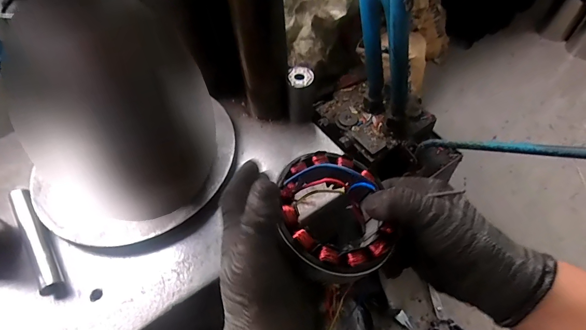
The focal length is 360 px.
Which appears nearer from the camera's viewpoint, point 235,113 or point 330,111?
point 235,113

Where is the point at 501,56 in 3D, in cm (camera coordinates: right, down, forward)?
(75.7, -39.4, 129.4)

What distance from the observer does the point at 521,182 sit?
972 millimetres

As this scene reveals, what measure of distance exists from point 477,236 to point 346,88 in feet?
1.520

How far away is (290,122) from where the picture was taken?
0.536 meters

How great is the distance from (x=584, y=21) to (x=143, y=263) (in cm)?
150.3

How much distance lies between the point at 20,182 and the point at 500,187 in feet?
3.563

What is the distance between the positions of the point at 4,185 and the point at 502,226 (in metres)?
1.121

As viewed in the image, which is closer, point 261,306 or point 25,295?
point 261,306

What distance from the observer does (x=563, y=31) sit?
125.1cm

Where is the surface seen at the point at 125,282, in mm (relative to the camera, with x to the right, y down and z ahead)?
(-191, 133, 405)

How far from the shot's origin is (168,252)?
42.4 cm

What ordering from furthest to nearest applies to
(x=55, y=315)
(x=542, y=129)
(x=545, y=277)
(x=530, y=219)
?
(x=542, y=129) > (x=530, y=219) > (x=55, y=315) > (x=545, y=277)

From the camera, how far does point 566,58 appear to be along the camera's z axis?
1.195 meters

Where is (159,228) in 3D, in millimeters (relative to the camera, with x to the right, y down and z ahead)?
(-155, 74, 415)

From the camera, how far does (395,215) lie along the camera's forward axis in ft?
0.969

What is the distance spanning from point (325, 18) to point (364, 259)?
49.4 cm

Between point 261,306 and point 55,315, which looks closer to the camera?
point 261,306

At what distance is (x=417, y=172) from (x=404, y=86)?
159 millimetres

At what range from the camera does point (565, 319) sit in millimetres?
270

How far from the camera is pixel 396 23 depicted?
0.475 m

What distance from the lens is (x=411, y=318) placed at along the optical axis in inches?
30.30

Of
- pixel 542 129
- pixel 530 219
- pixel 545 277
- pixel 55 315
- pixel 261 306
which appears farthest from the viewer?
pixel 542 129
